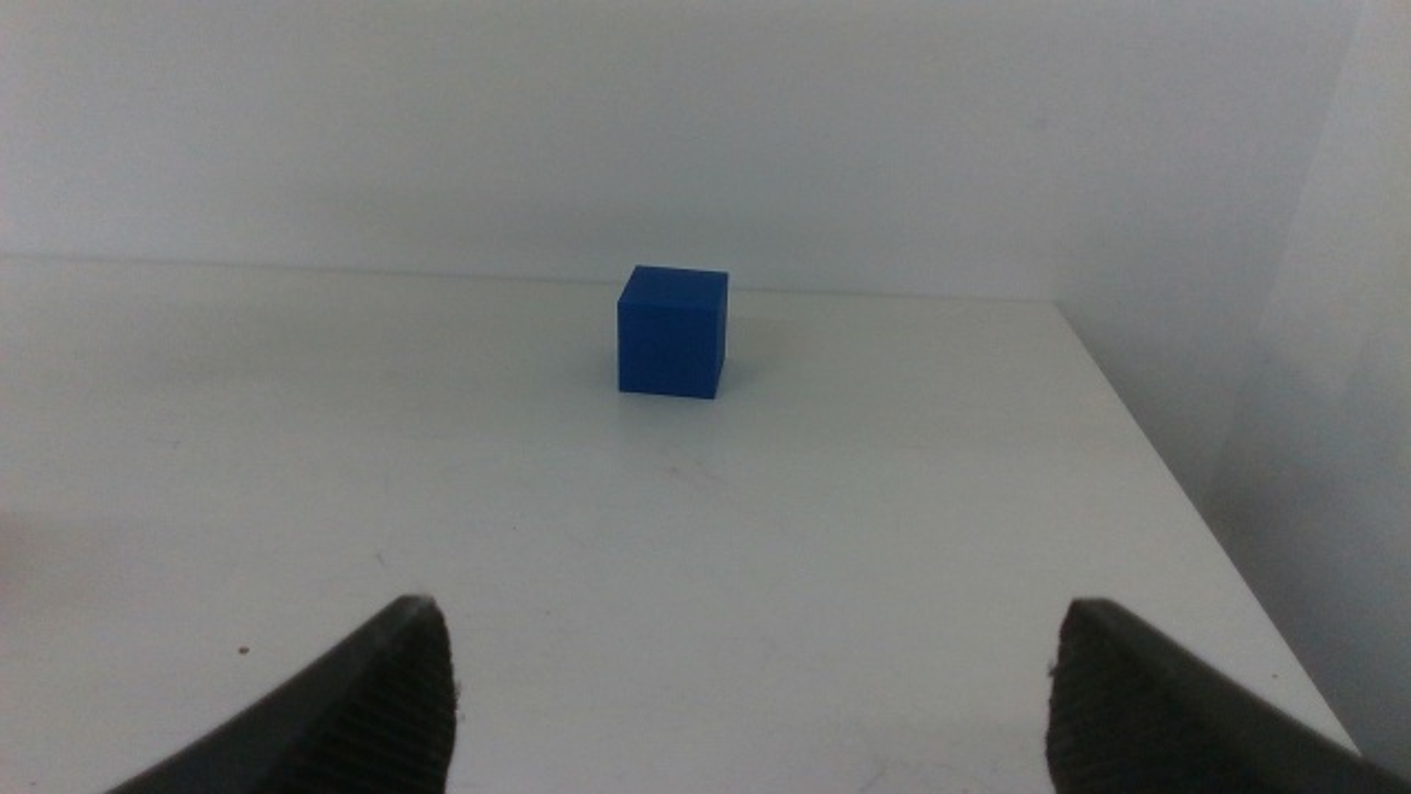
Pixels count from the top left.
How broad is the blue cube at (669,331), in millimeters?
52 millimeters
